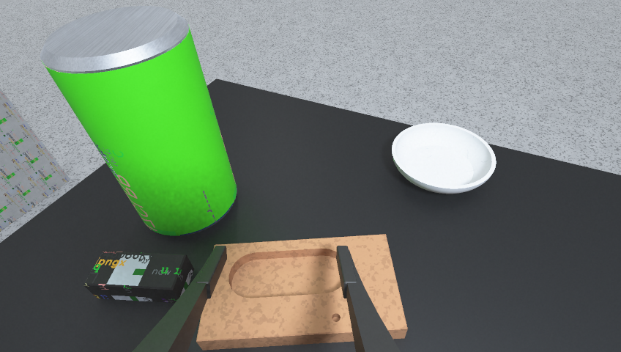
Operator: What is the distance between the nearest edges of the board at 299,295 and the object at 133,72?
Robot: 20 mm.
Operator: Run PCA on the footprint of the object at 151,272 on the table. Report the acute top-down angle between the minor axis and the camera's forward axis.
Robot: 5 deg.
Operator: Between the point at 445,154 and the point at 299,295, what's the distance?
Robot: 157 mm.
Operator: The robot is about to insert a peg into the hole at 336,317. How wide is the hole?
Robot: 4 mm.
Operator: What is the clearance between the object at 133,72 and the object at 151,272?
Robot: 20 mm.
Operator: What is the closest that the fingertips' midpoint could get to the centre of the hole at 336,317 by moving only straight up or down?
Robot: 35 mm.
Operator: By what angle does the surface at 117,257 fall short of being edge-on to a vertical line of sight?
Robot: 90 deg.
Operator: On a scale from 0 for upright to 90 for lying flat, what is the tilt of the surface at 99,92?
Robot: 0 deg.
